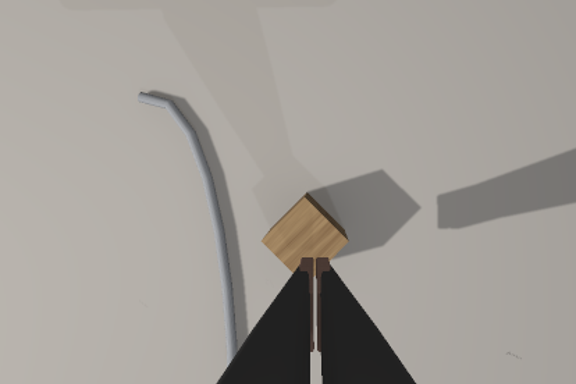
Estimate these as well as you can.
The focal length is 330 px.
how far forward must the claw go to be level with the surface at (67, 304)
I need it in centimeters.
around 5.1 centimeters
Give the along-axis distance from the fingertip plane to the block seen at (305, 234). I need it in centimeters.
around 2.0 centimeters
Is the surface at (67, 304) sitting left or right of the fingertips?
left
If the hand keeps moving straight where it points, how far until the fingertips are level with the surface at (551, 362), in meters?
around 0.047 meters
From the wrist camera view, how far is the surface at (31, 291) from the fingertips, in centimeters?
around 17.1 centimeters
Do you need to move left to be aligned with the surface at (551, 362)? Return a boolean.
false
